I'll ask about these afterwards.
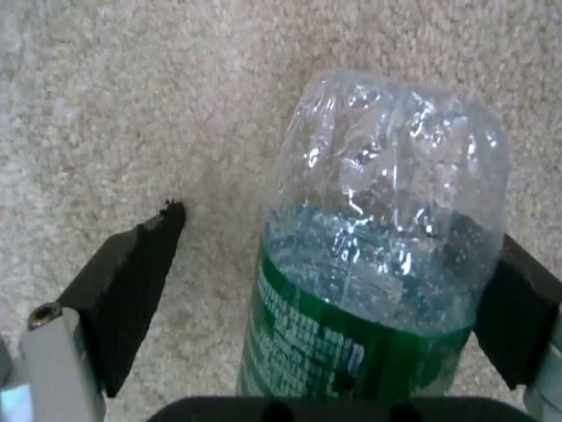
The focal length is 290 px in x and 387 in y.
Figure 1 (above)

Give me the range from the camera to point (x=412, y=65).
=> 118 mm
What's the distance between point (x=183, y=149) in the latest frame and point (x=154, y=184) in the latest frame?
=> 16 mm
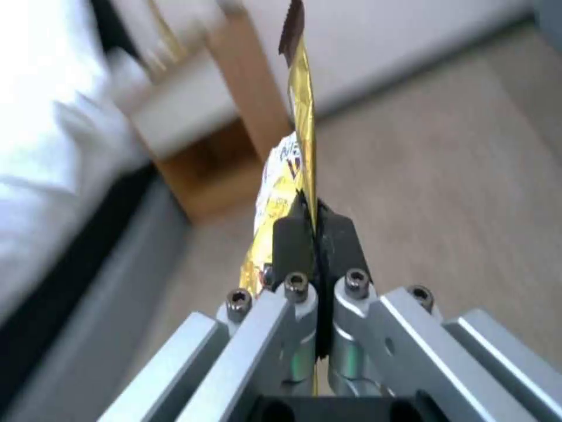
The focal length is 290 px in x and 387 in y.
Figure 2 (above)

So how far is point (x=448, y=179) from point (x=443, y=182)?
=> 11 mm
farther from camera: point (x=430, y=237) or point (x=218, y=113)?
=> point (x=218, y=113)
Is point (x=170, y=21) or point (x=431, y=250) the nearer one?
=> point (x=431, y=250)
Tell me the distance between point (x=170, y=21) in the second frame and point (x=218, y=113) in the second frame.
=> 494 mm
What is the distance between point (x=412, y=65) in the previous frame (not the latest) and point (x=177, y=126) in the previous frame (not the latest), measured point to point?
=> 100 mm
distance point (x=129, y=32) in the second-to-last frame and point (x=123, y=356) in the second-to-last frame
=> 91 mm
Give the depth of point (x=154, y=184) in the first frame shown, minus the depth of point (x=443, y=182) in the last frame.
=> -562 mm
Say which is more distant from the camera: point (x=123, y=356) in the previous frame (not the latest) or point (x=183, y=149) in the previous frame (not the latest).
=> point (x=183, y=149) in the previous frame (not the latest)
